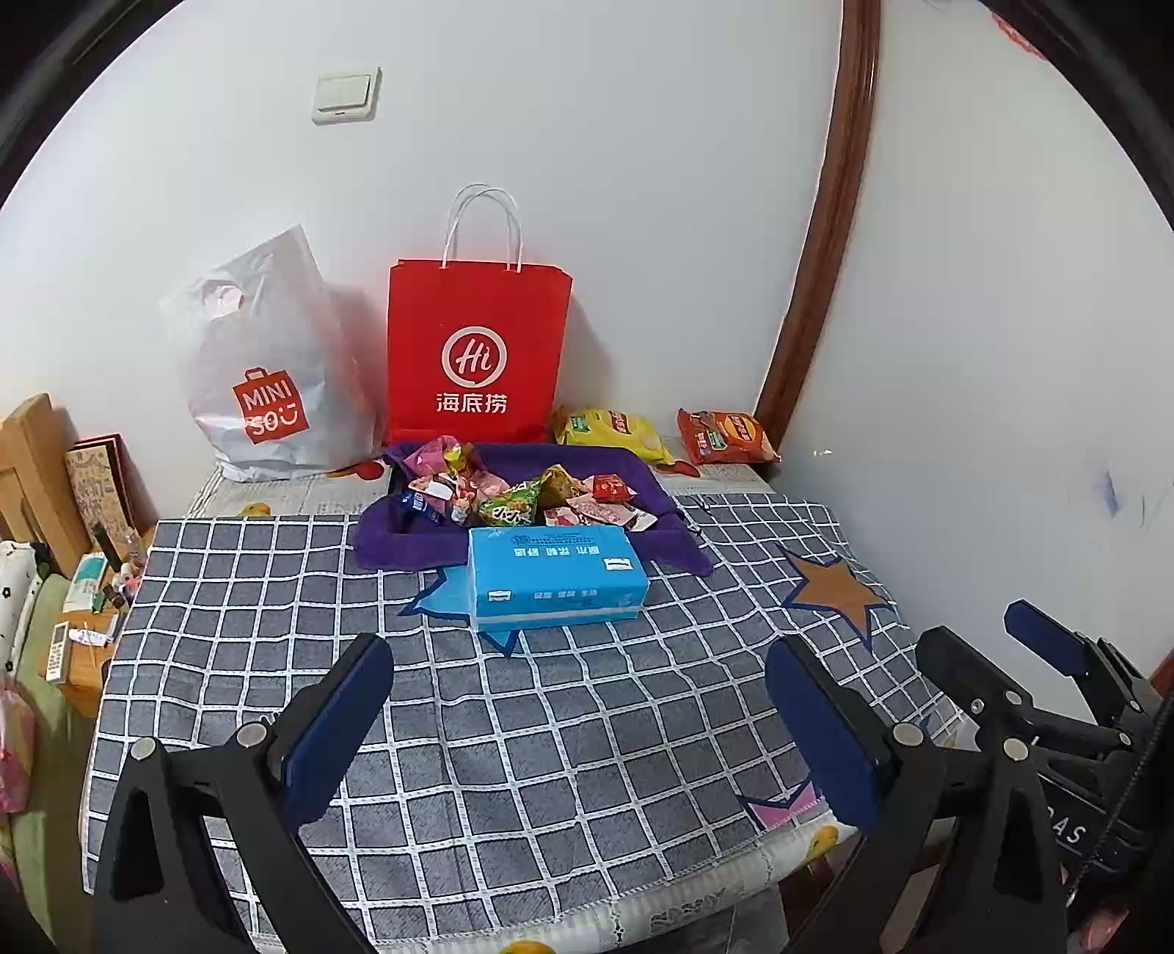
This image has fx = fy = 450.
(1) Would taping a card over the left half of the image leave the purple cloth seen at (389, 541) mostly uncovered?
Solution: No
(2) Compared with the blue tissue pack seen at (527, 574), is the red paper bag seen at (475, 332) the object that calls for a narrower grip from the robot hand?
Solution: No
